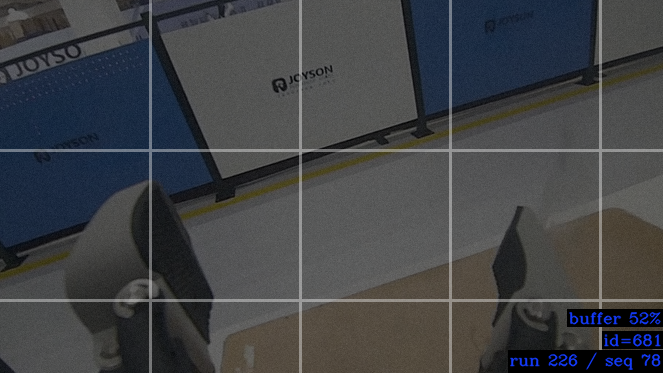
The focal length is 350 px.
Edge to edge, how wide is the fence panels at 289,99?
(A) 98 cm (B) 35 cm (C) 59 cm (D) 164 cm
A
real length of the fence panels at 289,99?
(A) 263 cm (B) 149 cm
B
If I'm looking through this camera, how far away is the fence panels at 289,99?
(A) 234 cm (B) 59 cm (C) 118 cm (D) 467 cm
A
